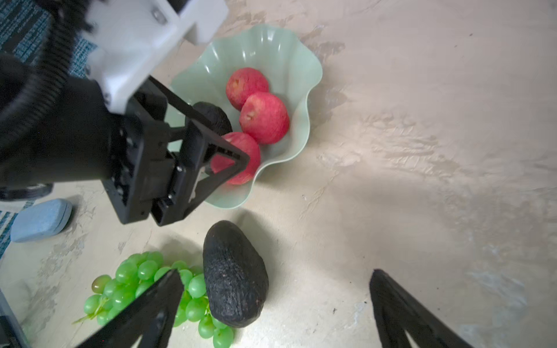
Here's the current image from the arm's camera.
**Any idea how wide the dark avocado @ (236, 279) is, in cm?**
I'd put it at 5.5 centimeters.

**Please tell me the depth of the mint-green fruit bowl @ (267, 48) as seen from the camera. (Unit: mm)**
That's 258 millimeters.

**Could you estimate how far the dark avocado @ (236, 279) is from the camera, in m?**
Close to 0.166 meters.

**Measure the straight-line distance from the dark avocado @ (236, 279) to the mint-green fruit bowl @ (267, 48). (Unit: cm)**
Somewhere around 25.5 centimeters.

